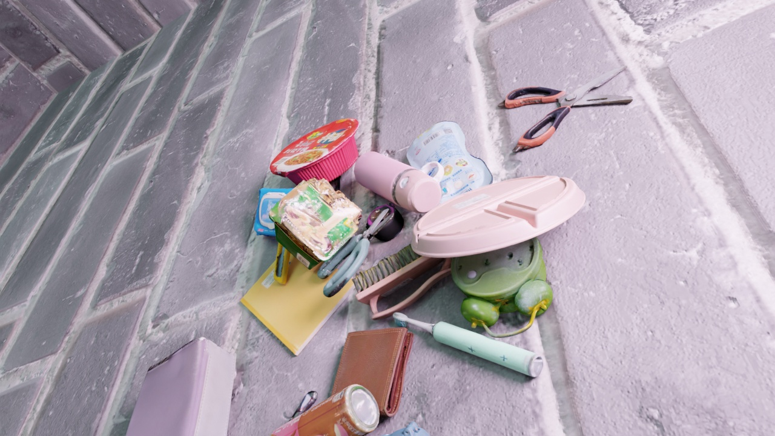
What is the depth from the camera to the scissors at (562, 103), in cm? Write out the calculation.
Edges: (505, 97), (625, 68)
Physical size across the view ≈ 19.7 cm
Apparent size = √((625 - 505)² + (97 - 68)²) = 123 px
Focal length ≈ 560 px
Distance from the camera = focal length · physical size / apparent size = 560 · 19.7 / 123 = 89.7 cm
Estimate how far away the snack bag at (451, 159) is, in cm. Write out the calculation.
Edges: (424, 131), (466, 192)
Physical size across the view ≈ 12.1 cm
Apparent size = √((466 - 424)² + (192 - 131)²) = 74 px
Distance from the camera = focal length · physical size / apparent size = 560 · 12.1 / 74 = 91.6 cm
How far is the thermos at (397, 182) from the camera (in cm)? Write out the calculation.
Edges: (355, 161), (439, 203)
Physical size across the view ≈ 15.3 cm
Apparent size = √((439 - 355)² + (203 - 161)²) = 94 px
Distance from the camera = focal length · physical size / apparent size = 560 · 15.3 / 94 = 91.1 cm
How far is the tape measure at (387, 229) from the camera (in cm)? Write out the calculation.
Edges: (373, 236), (399, 211)
Physical size across the view ≈ 5.8 cm
Apparent size = √((399 - 373)² + (236 - 211)²) = 36 px
Distance from the camera = focal length · physical size / apparent size = 560 · 5.8 / 36 = 90.2 cm
